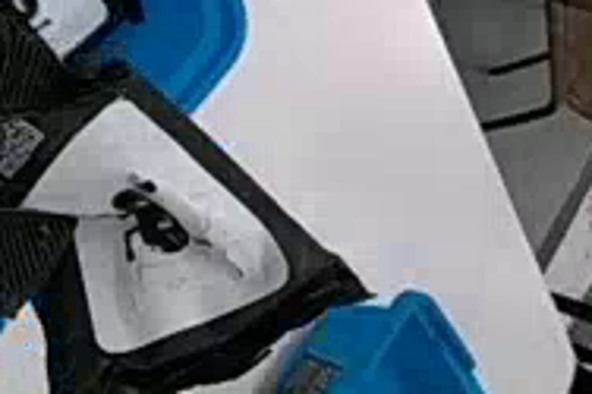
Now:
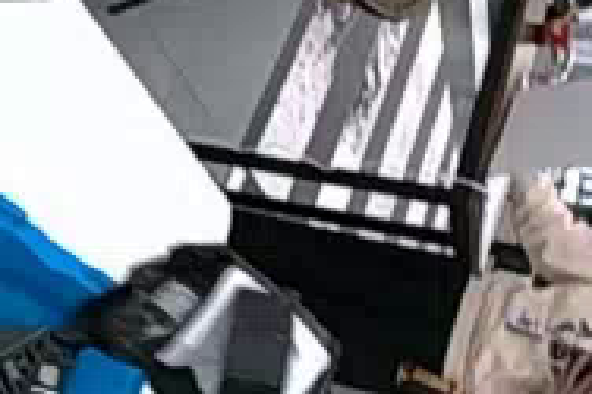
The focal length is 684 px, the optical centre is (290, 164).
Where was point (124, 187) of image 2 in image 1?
[502, 334]
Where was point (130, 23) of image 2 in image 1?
hidden
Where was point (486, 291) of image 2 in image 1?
out of view
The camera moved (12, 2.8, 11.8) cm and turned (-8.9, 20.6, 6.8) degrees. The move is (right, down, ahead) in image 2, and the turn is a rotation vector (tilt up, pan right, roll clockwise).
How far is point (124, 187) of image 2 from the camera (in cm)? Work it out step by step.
Same point in image 1: (502, 334)
Lens distortion: small
Corrected for the turn = (502, 334) rotated by (8.9, -20.6, -6.8) degrees = (259, 208)
Shift in x = 259 − 124 = 135 px
Pixels from centre = 259 − 290 = -31 px
Depth = (focal length × move right − pixels from centre × move ahead) ÷ shift = (684 × 12 − (-31) × 11.8) ÷ 135 = (8208 − (-365.8)) ÷ 135 = 8573.8 ÷ 135 = 63.5 cm
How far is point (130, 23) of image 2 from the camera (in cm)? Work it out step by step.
Same point in image 1: hidden, so can't triangulate
Estimated depth ≈ 178.8 cm
